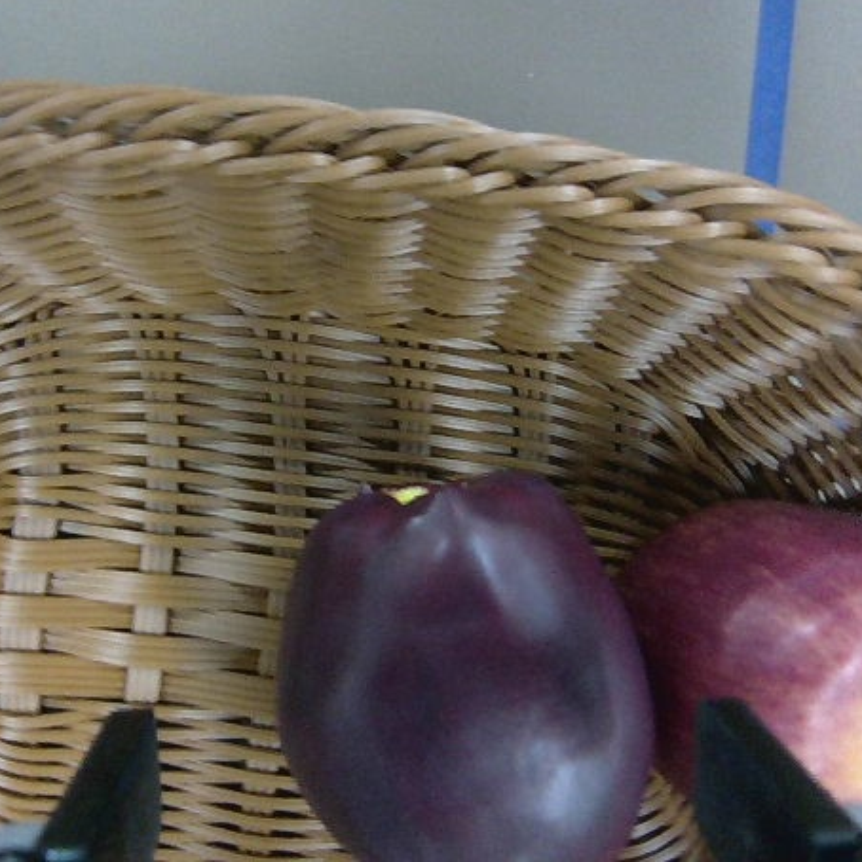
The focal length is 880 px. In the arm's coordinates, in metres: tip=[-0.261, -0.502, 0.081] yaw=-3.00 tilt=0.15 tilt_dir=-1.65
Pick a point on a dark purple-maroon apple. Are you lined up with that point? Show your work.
Dark purple-maroon apple: pixel (468, 701)
Where the gripper would land: (419, 723)
Gap right in the image ≈ 0.009 m
Gap up in the image ≈ 0.004 m
Image right, in the arm's axes = (cos(yaw), sin(yaw)) = (cos(-3.00), sin(-3.00)) = (-0.990, -0.141)
Image up, in the arm's axes = (-sin(yaw), cos(yaw)) = (0.141, -0.990)
Move = gap right × image right + gap up × image up = 0.009 × (-0.990, -0.141) + 0.004 × (0.141, -0.990) = (-0.008, -0.005) m
Target = tip + move = (-0.261, -0.502) + (-0.008, -0.005) = (-0.269, -0.507) m
Distance to move = √((-0.008)² + (-0.005)²) = 0.009 m
Lined up (within 0.02 m)? 0.009 < 0.02, so yes
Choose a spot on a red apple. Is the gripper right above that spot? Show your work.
Red apple: pixel (809, 614)
Where the gripper would land: (419, 723)
Gap right in the image ≈ 0.078 m
Gap up in the image ≈ 0.016 m
Image right, in the arm's axes = (cos(yaw), sin(yaw)) = (cos(-3.00), sin(-3.00)) = (-0.990, -0.141)
Image up, in the arm's axes = (-sin(yaw), cos(yaw)) = (0.141, -0.990)
Move = gap right × image right + gap up × image up = 0.078 × (-0.990, -0.141) + 0.016 × (0.141, -0.990) = (-0.075, -0.027) m
Target = tip + move = (-0.261, -0.502) + (-0.075, -0.027) = (-0.336, -0.529) m
Distance to move = √((-0.075)² + (-0.027)²) = 0.080 m
Lined up (within 0.02 m)? 0.080 ≥ 0.02, so no
